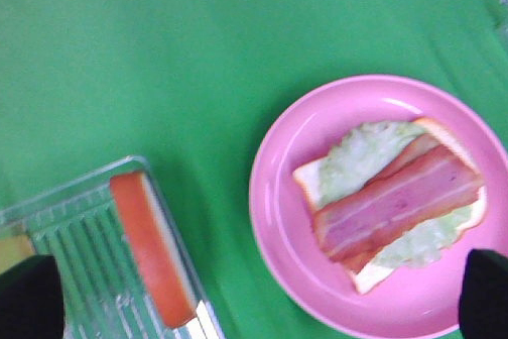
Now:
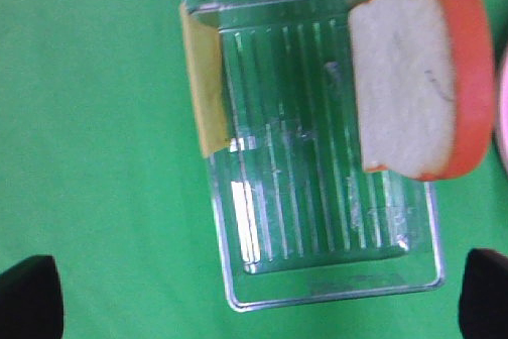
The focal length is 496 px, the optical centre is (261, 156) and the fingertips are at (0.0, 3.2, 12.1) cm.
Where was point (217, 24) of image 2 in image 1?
[25, 231]
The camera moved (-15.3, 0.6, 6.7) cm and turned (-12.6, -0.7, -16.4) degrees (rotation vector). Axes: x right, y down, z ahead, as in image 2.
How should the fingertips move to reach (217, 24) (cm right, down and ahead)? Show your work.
Same point in image 1: (25, 231)
Lens distortion: small
Corrected for the turn = (25, 231) rotated by (12.6, 0.7, 16.4) degrees = (35, 54)
Disparity in x = 35 - 217 = -182 px
Pixels from centre = 35 - 261 = -226 px
Depth = (focal length * move right - pixels from centre * move ahead) / disparity = (496 * (-15.3) - (-226) * 6.7) / (-182) = (-7588.8 - (-1514.2)) / (-182) = -6074.6 / (-182) = 33.4 cm
Right of the camera = (x - centre x) * depth / focal length = (217 - 261) * 33.4 / 496 = -3.0 cm
Down from the camera = (y - centre y) * depth / focal length = (24 - 156) * 33.4 / 496 = -8.9 cm
Offset = (right, down, depth) - fingertips = (-3.0, -8.9, 33.4) - (0.0, 3.2, 12.1) = (-3.0, -12.1, 21.3) cm
If I closed now, would that point be between the fingertips? no
